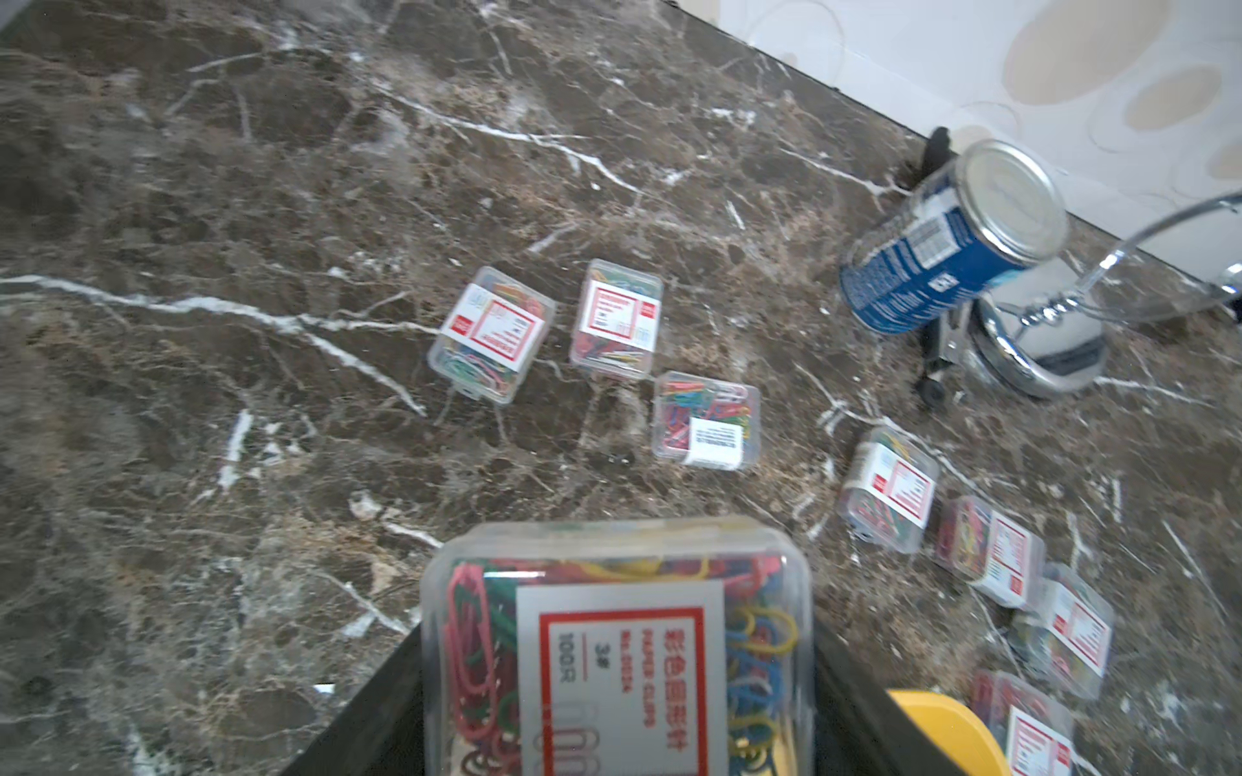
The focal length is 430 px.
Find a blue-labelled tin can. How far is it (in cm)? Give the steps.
Position in the image: (980, 222)
Edge pixels: (920, 185), (977, 295)
Span in pixels = √((977 - 920)² + (295 - 185)²) = 124 px
Physical span ≈ 8.0 cm
Distance = focal length × physical span / span in pixels = 430 × 8.0 / 124 = 27.7 cm
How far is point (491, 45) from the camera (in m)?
0.347
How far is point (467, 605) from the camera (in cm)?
7.4
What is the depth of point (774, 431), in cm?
31.6
